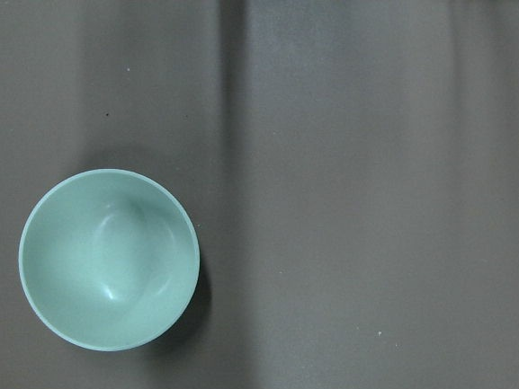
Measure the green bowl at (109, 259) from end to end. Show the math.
Physical size ≈ 13.6 cm
Opposite edges: (18, 260), (200, 260)
Apparent size = 200 - 18 = 182 px
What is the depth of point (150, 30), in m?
0.363
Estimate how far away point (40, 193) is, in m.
0.366
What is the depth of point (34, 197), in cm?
36.6
